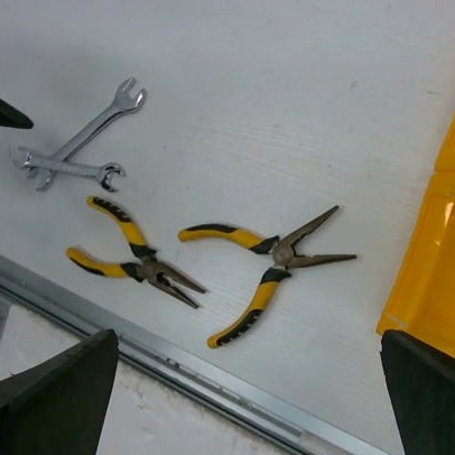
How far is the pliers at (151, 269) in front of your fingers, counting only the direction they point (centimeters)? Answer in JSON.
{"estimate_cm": 19.8}

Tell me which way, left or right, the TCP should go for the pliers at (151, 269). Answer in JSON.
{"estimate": "left"}

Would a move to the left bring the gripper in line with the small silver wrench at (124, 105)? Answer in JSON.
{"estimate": true}

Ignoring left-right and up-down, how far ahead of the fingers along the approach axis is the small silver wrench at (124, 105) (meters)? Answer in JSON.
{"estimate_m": 0.340}

